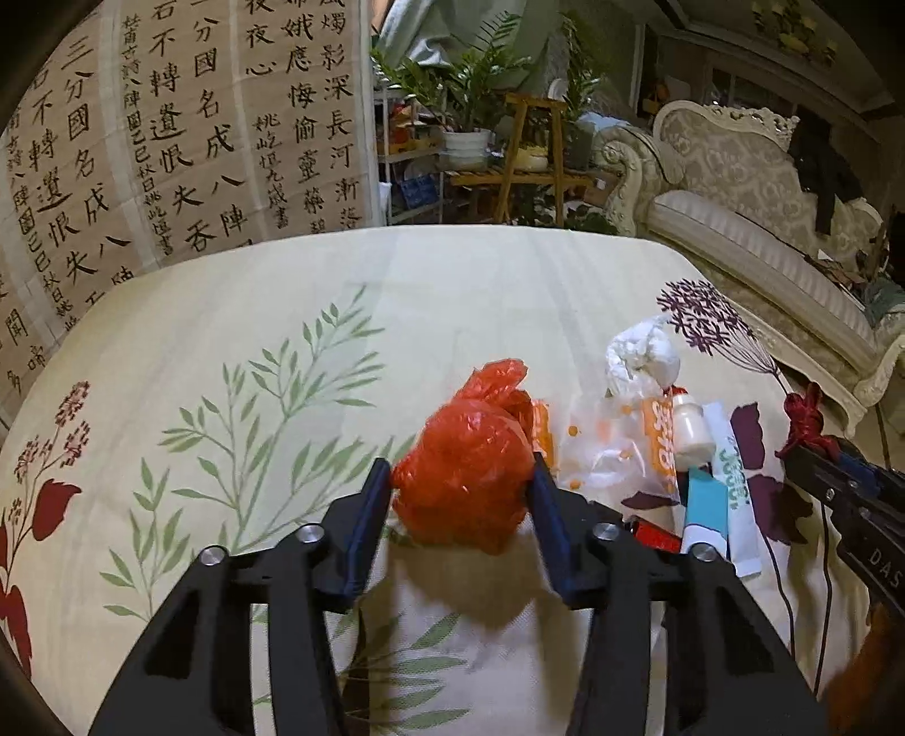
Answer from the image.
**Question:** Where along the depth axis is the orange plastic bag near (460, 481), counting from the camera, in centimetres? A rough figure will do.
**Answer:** Its depth is about 10 centimetres.

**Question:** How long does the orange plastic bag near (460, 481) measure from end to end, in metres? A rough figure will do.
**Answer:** Around 0.07 metres long.

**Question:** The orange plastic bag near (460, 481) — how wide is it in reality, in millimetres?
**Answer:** It measures about 37 millimetres.

